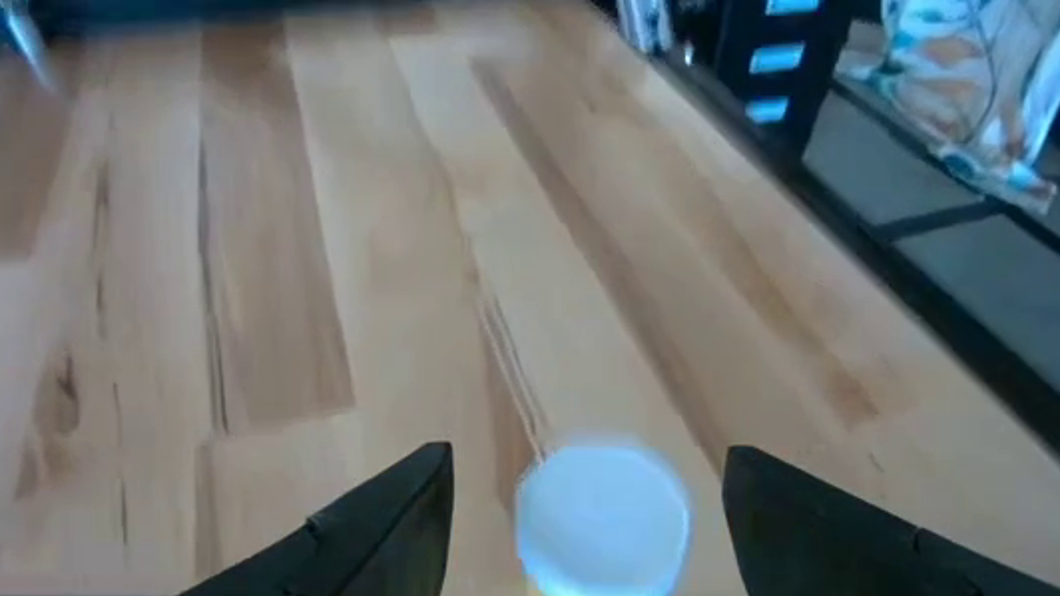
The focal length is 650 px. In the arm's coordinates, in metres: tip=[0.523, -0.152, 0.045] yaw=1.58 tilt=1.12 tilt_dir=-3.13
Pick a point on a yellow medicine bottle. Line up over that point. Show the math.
Yellow medicine bottle: pixel (596, 549)
Where the gripper would land: (601, 477)
Offset right in the picture: about -0.001 m
Offset up in the picture: about -0.016 m
Picture right, in the arm's axes = (cos(yaw), sin(yaw)) = (cos(1.58), sin(1.58)) = (-0.009, 1.000)
Picture up, in the arm's axes = (-sin(yaw), cos(yaw)) = (-1.000, -0.009)
Move = offset right * picture right + offset up * picture up = -0.001 * (-0.009, 1.000) + (-0.016) * (-1.000, -0.009) = (0.016, -0.001) m
Goal = tip + move = (0.523, -0.152) + (0.016, -0.001) = (0.539, -0.153) m
Distance to move = sqrt(0.016^2 + (-0.001)^2) = 0.016 m
Lined up already (within 0.02 m)? 0.016 < 0.02, so yes
